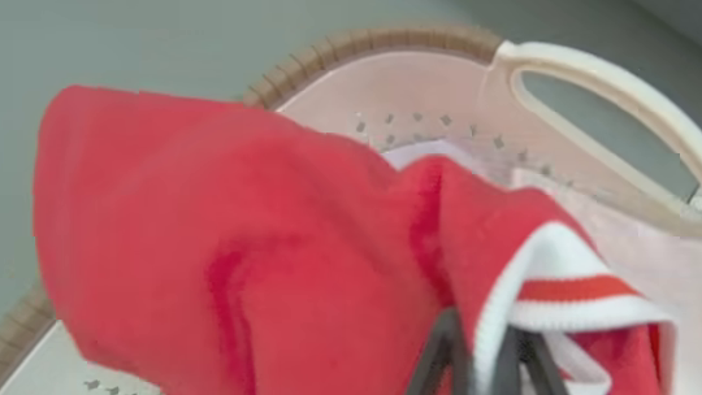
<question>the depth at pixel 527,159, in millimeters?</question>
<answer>about 279 mm</answer>
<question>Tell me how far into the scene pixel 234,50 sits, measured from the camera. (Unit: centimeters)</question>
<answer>about 44.5 cm</answer>
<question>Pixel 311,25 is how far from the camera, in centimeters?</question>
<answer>about 45.0 cm</answer>
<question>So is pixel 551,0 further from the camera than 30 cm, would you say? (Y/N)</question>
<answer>Y</answer>
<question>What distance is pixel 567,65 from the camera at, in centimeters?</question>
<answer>about 22.7 cm</answer>
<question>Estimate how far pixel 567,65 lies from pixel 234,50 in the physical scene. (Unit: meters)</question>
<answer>about 0.270 m</answer>
